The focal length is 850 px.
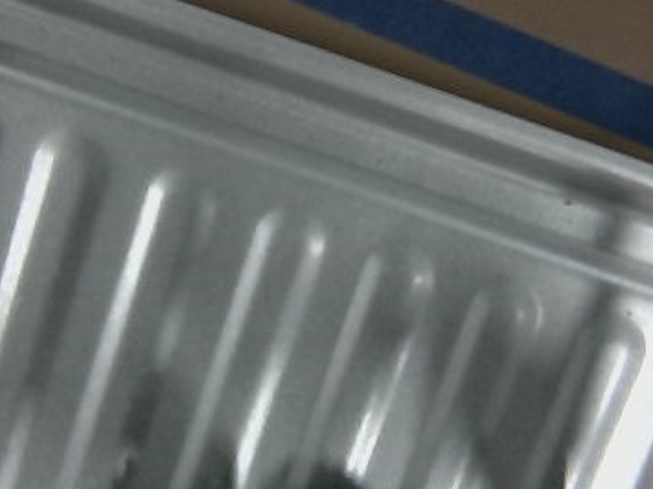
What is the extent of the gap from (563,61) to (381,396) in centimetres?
6.7

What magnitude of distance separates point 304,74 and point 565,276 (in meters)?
0.058

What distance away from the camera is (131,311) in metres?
0.153

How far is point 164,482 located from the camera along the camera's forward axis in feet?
0.514

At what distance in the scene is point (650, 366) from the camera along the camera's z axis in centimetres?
15.3

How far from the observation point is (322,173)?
0.149 metres

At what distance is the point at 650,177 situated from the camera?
0.464ft

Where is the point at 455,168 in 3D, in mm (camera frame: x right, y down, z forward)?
(22, -13, 149)

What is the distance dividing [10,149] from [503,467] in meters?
0.105

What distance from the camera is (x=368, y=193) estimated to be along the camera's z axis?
0.150 meters

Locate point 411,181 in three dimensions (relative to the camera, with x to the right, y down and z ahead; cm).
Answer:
(1.5, -1.1, 14.9)

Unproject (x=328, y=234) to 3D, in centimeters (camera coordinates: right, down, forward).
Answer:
(0.0, -0.2, 15.1)

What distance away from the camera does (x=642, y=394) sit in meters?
0.153

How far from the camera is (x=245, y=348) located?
15.3 centimetres

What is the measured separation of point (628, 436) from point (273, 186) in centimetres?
7.8

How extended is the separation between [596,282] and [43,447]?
0.342ft

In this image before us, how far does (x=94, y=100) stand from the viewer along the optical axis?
0.486 feet

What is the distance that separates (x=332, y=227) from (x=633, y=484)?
0.073 meters
